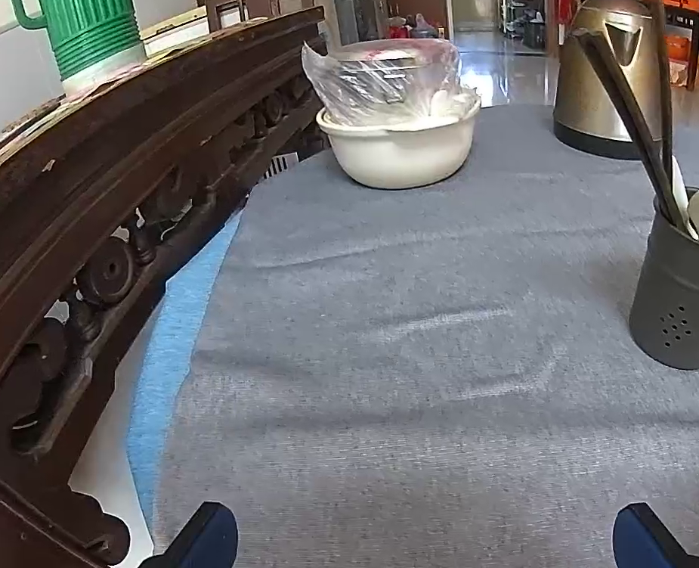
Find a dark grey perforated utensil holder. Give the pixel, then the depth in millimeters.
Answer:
(695, 292), 213 millimeters

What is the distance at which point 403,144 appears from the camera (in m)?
0.450

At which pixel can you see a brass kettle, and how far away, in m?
[584,99], 0.495 m

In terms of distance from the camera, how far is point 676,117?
234.1cm

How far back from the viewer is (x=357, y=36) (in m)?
2.611

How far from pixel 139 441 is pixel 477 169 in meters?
0.442

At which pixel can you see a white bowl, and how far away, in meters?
(395, 141), 0.448 meters

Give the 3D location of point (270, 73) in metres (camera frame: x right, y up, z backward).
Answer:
(-0.129, 0.328, -0.662)

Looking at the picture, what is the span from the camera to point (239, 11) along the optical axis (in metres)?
1.381

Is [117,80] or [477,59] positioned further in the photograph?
[477,59]

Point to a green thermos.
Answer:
(79, 9)

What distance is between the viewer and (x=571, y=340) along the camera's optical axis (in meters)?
0.286

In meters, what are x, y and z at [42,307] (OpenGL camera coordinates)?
(-0.233, -0.005, -0.295)

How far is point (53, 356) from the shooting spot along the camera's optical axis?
307 millimetres

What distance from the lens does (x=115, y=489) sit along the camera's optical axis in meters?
0.334

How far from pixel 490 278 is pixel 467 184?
17.2 centimetres

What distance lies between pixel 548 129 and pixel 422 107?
0.900 feet

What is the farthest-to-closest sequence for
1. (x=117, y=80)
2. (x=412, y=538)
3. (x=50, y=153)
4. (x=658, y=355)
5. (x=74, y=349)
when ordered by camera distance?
(x=117, y=80)
(x=74, y=349)
(x=50, y=153)
(x=658, y=355)
(x=412, y=538)

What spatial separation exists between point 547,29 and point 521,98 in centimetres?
182.2

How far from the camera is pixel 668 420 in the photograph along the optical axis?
8.67 inches

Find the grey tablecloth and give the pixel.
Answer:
[422,431]

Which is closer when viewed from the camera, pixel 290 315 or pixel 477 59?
pixel 290 315
